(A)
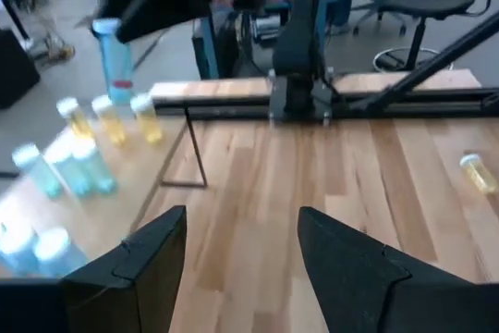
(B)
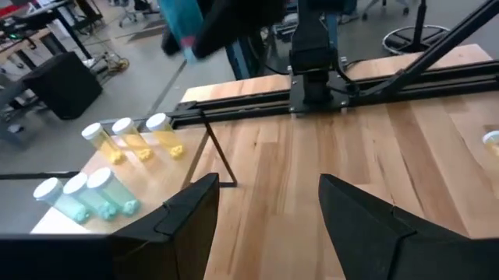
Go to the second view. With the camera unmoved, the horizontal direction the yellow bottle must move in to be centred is right.
